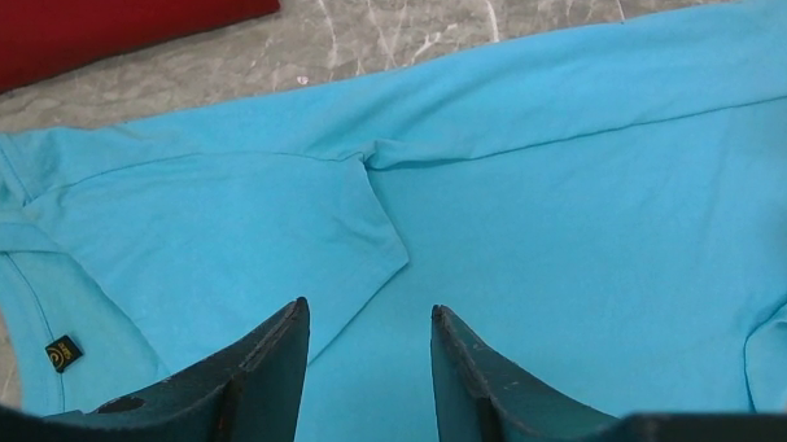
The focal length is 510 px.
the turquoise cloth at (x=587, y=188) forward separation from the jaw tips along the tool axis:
0.192 metres
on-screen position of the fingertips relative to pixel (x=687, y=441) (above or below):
above
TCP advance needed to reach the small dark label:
0.062 metres
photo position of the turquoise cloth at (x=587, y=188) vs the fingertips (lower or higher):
higher
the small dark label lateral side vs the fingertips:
left
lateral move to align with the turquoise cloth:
right 0.148 metres
